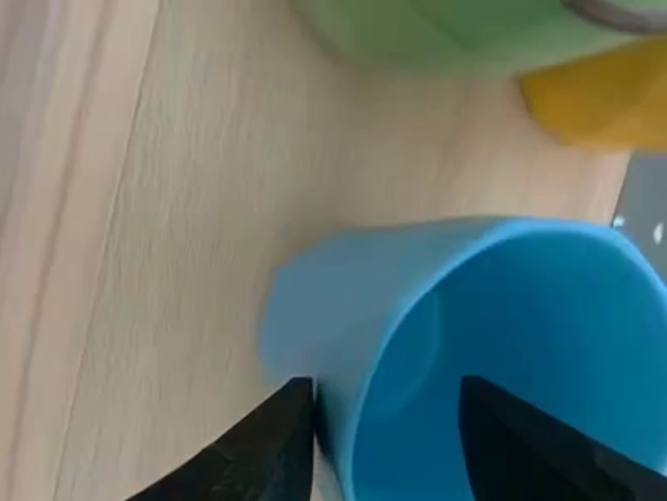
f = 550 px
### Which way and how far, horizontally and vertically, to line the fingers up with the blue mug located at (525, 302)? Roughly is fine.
right: 4 cm, up: 0 cm

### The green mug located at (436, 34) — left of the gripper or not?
no

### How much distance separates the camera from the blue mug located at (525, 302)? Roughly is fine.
roughly 15 cm

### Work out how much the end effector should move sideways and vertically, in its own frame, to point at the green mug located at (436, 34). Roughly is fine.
right: 1 cm, up: 7 cm

